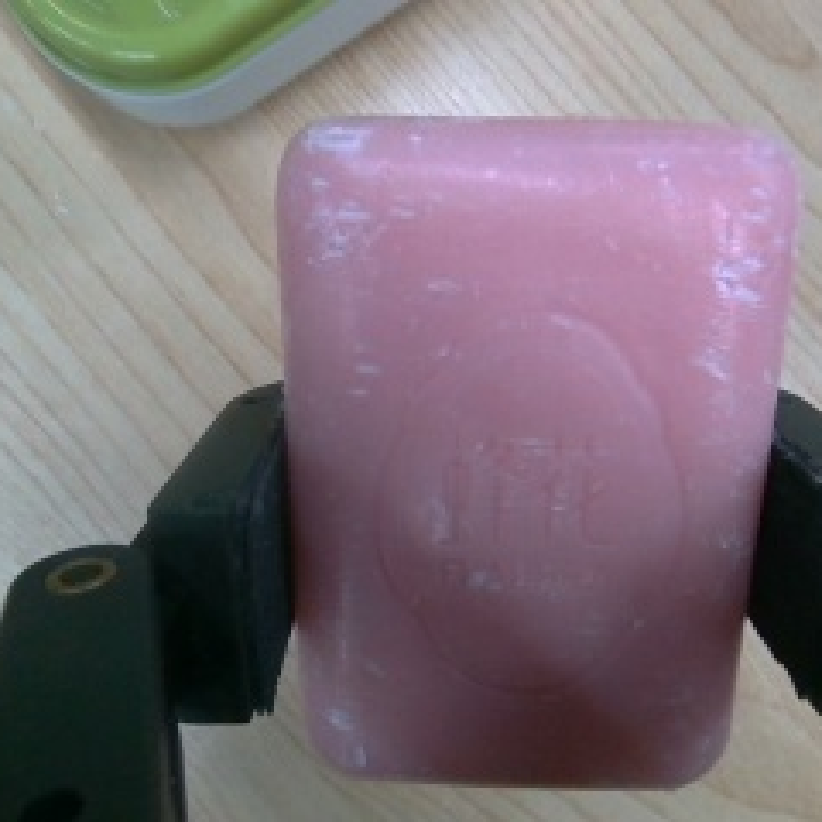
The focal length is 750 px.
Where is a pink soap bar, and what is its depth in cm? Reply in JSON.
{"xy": [532, 450], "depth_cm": 7.3}
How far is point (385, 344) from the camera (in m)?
0.072
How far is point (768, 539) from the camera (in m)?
0.083
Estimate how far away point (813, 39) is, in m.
0.157
